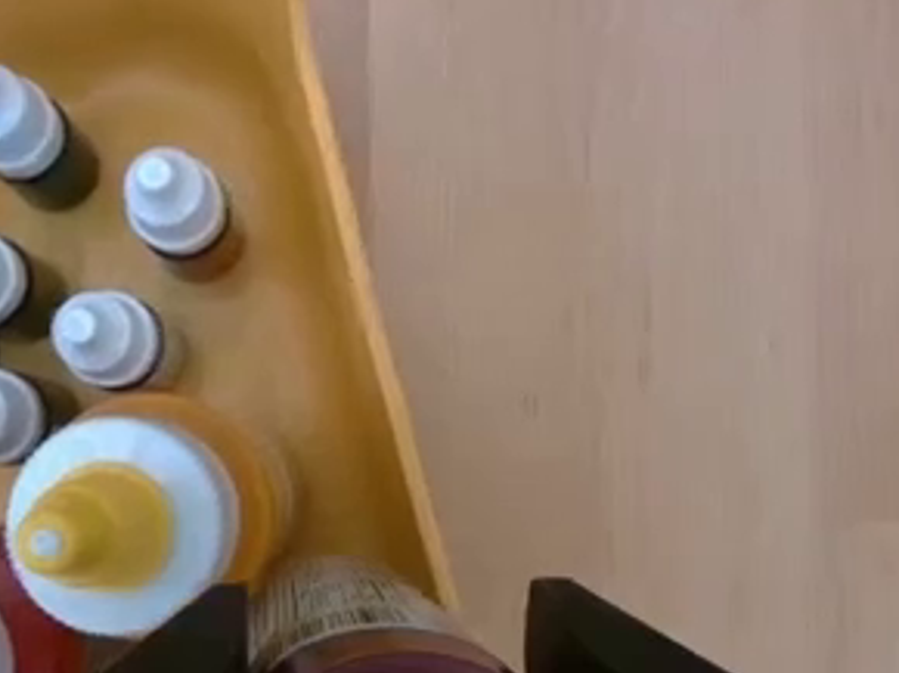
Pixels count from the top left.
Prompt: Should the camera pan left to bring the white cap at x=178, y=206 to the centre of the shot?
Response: yes

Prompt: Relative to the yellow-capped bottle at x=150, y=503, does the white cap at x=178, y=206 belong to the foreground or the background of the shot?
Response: the background

